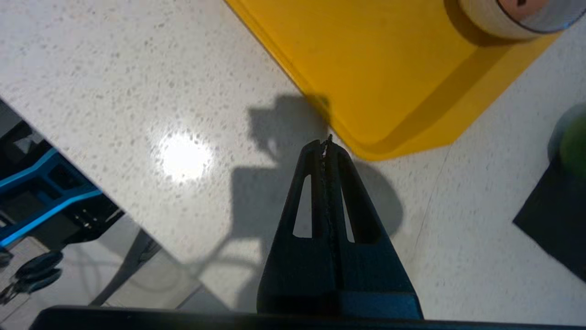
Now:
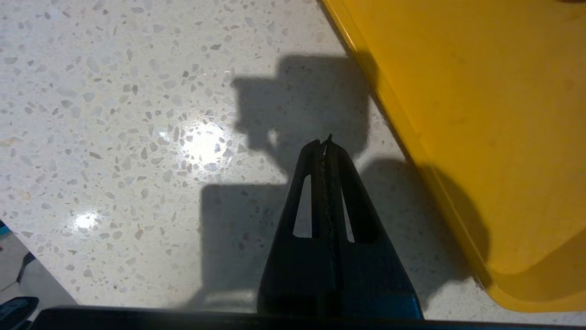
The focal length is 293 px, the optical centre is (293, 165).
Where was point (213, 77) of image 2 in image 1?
[162, 42]
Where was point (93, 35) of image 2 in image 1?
[88, 27]
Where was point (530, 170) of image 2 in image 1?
[370, 75]
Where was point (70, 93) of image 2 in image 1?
[80, 61]
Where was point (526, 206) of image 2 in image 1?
[373, 98]
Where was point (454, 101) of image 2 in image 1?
[310, 38]
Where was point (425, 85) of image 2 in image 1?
[290, 31]
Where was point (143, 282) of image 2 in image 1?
[139, 173]
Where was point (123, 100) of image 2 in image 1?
[111, 62]
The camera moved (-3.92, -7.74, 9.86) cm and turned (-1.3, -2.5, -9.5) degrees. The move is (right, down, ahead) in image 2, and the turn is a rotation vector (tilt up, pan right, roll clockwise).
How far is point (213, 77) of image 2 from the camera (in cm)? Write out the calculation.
Match in image 1: (162, 42)
Lens distortion: small
Without the rotation = (162, 42) rotated by (1.3, 2.5, 9.5) degrees = (198, 17)
Parallax in y = 17 - 77 = -60 px
Pixels from centre = 17 - 165 = -148 px
Depth = (focal length * move down - pixels from centre * move ahead) / parallax = (293 * (-7.74) - (-148) * 9.86) / (-60) = (-2267.82 - (-1459.28)) / (-60) = -808.54 / (-60) = 13.5 cm
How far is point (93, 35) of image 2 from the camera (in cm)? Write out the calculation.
Match in image 1: (88, 27)
Lens distortion: small
Without the rotation = (88, 27) rotated by (1.3, 2.5, 9.5) degrees = (130, -8)
Parallax in y = -8 - 35 = -43 px
Pixels from centre = -8 - 165 = -173 px
Depth = (focal length * move down - pixels from centre * move ahead) / parallax = (293 * (-7.74) - (-173) * 9.86) / (-43) = (-2267.82 - (-1705.78)) / (-43) = -562.04 / (-43) = 13.1 cm
